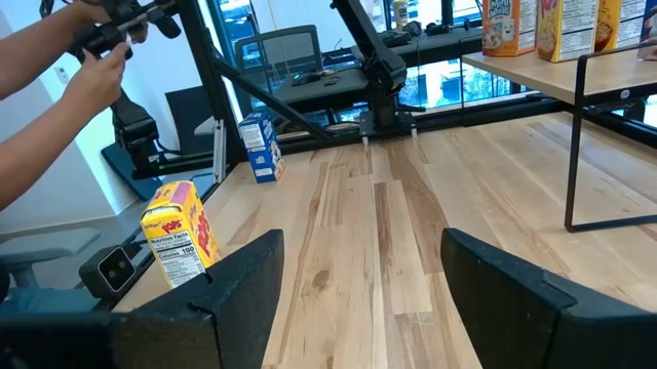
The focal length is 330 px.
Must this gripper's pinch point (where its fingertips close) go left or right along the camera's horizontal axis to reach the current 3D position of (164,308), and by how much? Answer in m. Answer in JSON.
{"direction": "left", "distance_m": 0.041}

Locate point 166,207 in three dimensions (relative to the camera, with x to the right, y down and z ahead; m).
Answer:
(-0.157, 0.021, 0.307)

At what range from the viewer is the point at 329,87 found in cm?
114.9

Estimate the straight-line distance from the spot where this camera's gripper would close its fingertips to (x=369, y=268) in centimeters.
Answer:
27.1

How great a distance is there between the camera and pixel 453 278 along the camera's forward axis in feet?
0.31

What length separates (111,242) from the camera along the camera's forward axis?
2.39 metres

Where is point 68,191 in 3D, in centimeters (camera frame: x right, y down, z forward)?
(-216.4, 5.0, 266.6)

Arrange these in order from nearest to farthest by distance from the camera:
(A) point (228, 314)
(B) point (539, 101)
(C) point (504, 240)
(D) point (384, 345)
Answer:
(A) point (228, 314) < (D) point (384, 345) < (C) point (504, 240) < (B) point (539, 101)

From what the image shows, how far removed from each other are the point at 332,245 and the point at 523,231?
22.2 cm

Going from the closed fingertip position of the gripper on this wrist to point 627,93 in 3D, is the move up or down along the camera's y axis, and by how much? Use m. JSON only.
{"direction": "up", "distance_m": 0.099}

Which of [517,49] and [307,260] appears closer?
[307,260]

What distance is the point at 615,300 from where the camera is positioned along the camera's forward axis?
0.203 feet

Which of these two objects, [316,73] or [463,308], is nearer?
[463,308]

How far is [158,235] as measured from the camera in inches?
12.19

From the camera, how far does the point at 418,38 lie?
124.3 centimetres

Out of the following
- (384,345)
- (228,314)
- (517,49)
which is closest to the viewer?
(228,314)

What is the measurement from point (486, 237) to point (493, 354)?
1.075 ft

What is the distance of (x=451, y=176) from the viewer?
0.52 m

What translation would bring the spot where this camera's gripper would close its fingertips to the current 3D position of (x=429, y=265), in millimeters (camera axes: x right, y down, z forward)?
(89, 67, 244)

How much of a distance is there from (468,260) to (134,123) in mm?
851

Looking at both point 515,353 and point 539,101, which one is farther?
point 539,101

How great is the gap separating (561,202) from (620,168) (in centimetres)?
12.4

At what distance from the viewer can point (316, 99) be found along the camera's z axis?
1.10 m

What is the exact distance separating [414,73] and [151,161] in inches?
32.49

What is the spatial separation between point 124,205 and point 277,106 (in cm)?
275.8

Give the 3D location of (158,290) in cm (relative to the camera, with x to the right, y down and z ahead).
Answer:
(-21.8, 13.0, 40.7)

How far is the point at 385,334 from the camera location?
0.29 meters
